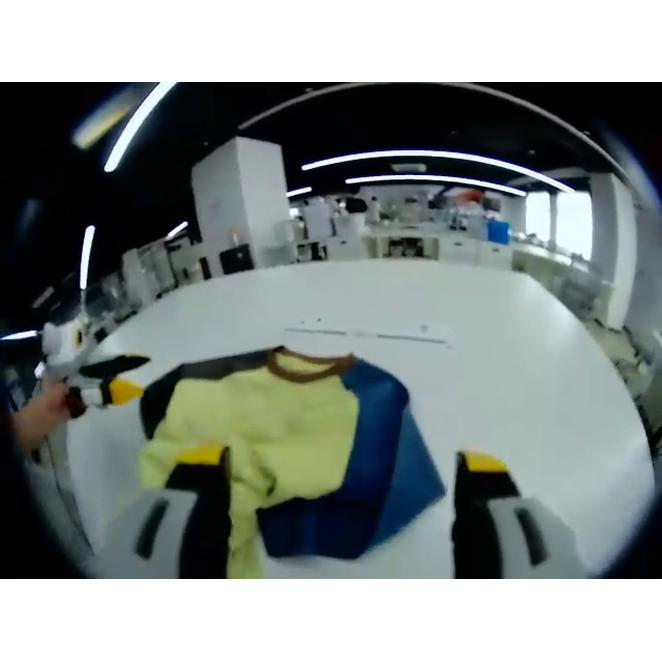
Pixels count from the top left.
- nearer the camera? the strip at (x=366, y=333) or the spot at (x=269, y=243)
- the strip at (x=366, y=333)
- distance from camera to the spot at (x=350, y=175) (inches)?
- approximately 172.9 inches
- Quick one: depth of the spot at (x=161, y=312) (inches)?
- approximately 33.2 inches
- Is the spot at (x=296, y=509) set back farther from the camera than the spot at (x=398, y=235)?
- no
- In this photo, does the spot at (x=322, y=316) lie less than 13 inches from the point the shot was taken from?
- no
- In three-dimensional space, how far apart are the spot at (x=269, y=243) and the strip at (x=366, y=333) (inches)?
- approximately 110.5 inches
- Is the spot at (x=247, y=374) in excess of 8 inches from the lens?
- yes
